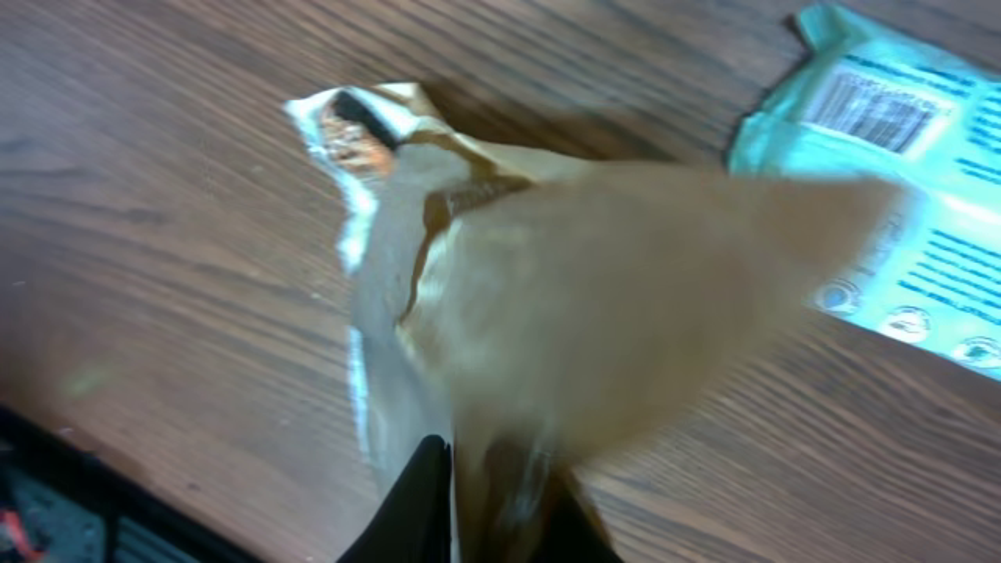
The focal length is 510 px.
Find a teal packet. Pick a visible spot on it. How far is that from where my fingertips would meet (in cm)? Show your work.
Where the fingertips would meet: pixel (494, 465), depth ≈ 9.5 cm
Teal packet: pixel (884, 111), depth ≈ 12.7 cm
Forward = object depth - fingertip depth = 12.7 - 9.5 = 3.2 cm
Right of the fingertips ≈ 9.9 cm
Down from the fingertips ≈ -7.7 cm
Total distance = sqrt(forward^2 + right^2 + down^2) = sqrt(3.2^2 + 9.9^2 + (-7.7)^2) = 12.9 cm
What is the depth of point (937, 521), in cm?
18.9
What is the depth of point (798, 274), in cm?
14.9
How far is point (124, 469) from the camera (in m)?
0.33
